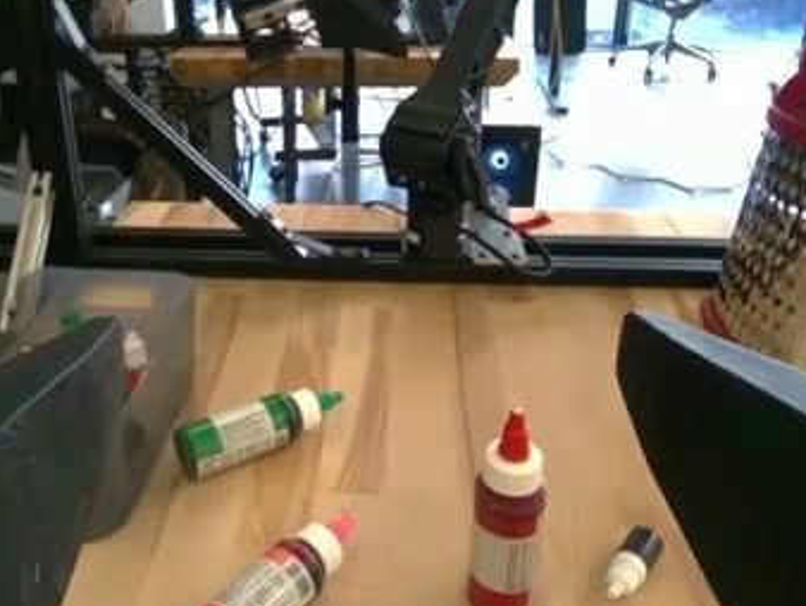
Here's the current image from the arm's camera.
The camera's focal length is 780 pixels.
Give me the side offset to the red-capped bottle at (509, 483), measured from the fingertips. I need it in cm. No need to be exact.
Right: 8 cm.
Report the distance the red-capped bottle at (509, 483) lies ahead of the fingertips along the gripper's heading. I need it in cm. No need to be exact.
20 cm.
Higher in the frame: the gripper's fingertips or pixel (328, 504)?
The gripper's fingertips.
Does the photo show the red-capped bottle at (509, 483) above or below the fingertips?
Below.
